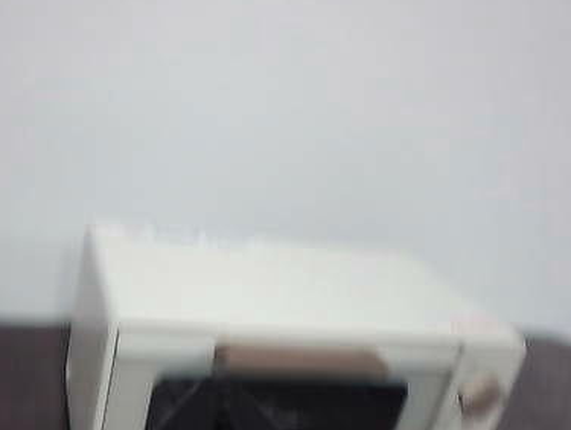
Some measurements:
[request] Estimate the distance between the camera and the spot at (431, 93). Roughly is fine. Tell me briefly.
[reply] 94 centimetres or so.
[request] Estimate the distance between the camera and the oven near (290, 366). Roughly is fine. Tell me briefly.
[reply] 52 centimetres or so.
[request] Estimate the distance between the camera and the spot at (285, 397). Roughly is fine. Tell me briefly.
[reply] 56 centimetres or so.
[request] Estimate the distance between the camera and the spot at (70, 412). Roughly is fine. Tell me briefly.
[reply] 64 centimetres or so.
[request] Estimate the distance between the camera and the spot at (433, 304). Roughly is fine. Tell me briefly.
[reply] 65 centimetres or so.
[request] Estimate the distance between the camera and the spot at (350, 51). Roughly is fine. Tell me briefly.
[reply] 88 centimetres or so.
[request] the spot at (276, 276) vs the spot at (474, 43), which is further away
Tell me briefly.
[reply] The spot at (474, 43) is the farther one.
